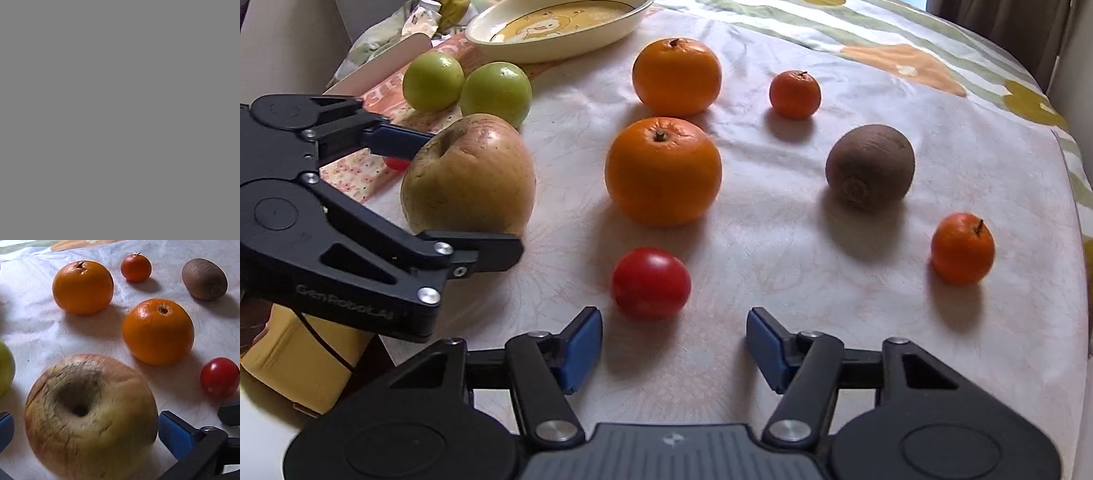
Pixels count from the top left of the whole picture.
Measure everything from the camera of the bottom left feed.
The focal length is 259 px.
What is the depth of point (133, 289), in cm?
28.6
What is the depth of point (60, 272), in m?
0.243
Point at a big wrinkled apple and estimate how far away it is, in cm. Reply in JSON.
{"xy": [91, 417], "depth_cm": 11.5}
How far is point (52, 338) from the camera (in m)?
0.239
